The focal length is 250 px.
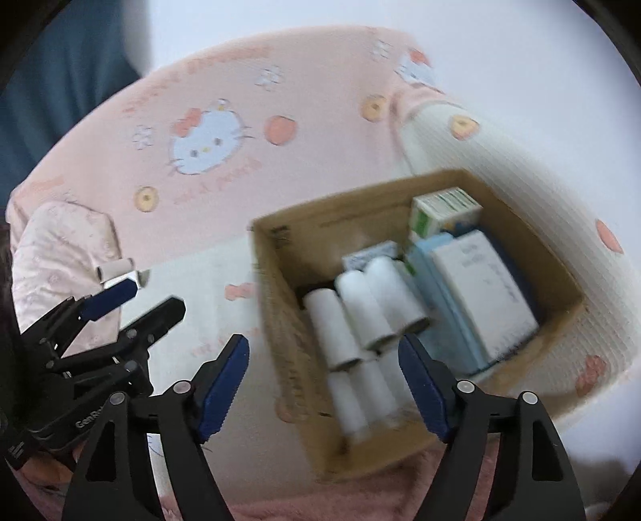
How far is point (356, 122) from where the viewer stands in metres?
0.41

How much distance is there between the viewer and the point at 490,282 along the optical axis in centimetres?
18.8

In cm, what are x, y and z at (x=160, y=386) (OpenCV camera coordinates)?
(-29.4, 22.1, 34.9)

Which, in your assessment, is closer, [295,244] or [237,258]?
[295,244]

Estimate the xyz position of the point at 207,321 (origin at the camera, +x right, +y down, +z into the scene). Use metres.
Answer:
(-0.201, 0.097, 0.409)

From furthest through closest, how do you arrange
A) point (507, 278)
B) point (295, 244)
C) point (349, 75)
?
point (349, 75)
point (295, 244)
point (507, 278)

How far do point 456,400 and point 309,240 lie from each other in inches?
8.41

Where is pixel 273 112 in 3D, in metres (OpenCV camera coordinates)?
(-0.088, -0.308, 0.413)

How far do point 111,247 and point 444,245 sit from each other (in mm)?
700

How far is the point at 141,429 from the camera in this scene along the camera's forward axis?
57mm

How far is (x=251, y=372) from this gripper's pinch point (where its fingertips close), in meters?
0.26

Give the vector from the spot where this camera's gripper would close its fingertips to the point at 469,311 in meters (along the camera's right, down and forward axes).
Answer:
(0.130, 0.001, 0.053)

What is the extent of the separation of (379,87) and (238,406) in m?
0.59

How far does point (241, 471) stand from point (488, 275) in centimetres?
38.8

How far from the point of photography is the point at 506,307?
0.554ft

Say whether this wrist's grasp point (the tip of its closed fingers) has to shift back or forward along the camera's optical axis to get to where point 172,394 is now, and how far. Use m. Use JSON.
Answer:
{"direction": "back", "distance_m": 0.064}

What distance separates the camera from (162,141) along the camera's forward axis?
0.39 m

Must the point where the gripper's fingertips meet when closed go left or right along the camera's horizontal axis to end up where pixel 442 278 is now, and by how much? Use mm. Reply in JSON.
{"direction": "right", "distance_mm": 117}

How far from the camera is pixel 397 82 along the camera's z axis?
34.8 cm

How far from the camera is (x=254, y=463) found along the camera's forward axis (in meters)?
0.25

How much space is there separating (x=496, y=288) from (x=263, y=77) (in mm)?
506

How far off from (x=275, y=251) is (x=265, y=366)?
186mm

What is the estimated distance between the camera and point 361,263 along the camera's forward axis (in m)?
0.29

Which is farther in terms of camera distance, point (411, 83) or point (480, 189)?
point (411, 83)

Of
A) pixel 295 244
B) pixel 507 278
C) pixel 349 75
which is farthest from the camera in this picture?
pixel 349 75

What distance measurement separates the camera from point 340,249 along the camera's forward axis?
0.28 meters

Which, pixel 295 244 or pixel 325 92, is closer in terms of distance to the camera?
pixel 295 244
